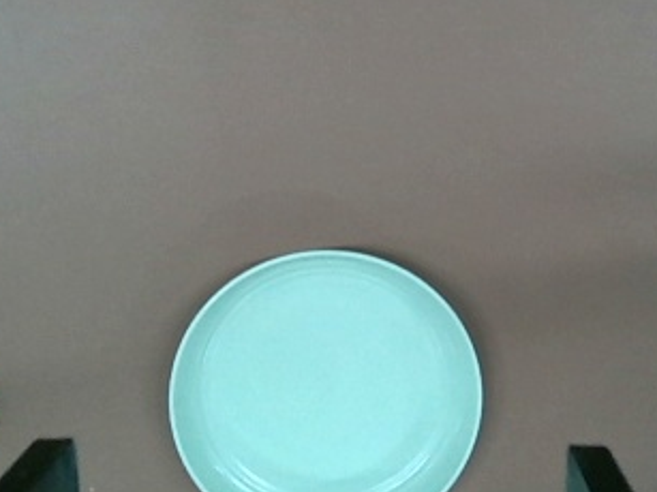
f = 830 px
> what is distance of pixel <544, 388> to the camera
(Unit: centimetres)
Estimated at 55.7 cm.
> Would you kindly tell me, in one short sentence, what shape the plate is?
The plate is round.
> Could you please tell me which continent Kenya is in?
Africa
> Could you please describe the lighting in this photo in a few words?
Soft and fairly dim
> depth of pixel <465, 103>
(Unit: centimetres)
Looks like 51.6 cm.
> does the camera sit more than 90 cm from the green plate at pixel <326, 394>
(Y/N)
N
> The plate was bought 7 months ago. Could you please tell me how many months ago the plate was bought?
7 months ago
> Check whether the distance from the camera to pixel <219, 65> exceeds 30 cm. (Y/N)
Y
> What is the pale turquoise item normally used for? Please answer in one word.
Eating
